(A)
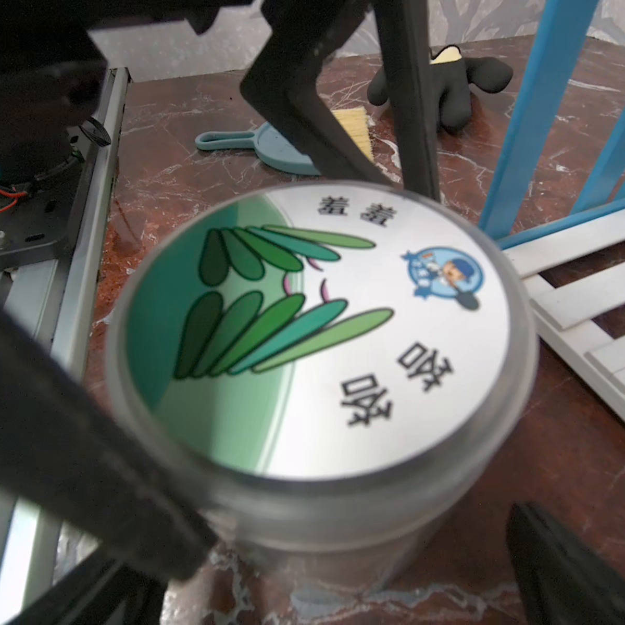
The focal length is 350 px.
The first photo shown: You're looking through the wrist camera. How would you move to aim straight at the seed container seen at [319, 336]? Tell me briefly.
Shift 5 mm left and 56 mm up.

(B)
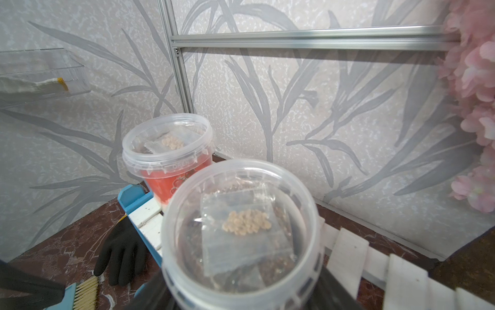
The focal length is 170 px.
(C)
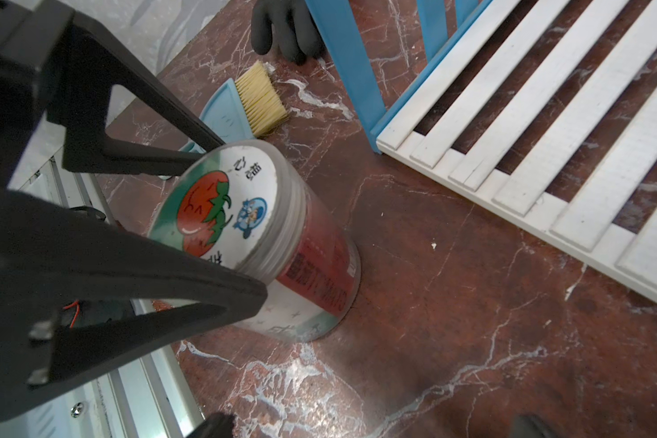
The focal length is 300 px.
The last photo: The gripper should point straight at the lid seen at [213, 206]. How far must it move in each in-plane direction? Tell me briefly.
75 mm left and 44 mm up.

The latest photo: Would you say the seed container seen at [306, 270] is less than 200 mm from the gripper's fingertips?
Yes.

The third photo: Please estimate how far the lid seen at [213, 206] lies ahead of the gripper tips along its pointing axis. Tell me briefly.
71 mm forward.

